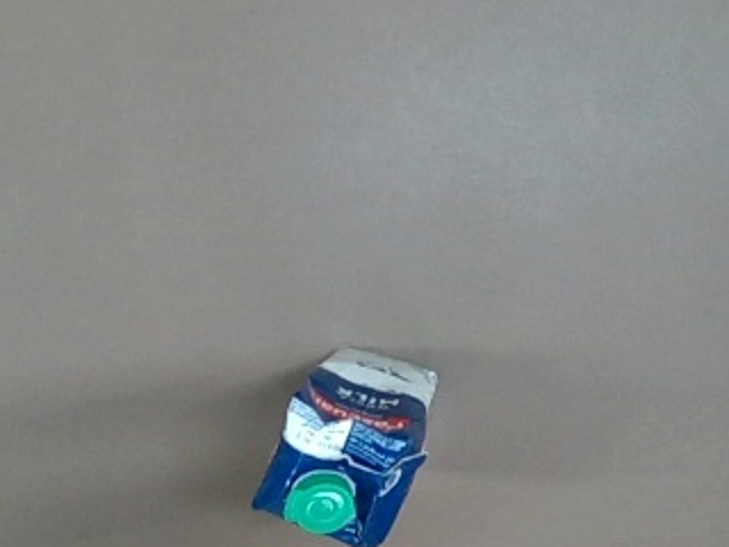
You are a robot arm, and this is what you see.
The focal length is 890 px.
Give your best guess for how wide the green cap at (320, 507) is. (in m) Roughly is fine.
approx. 0.03 m
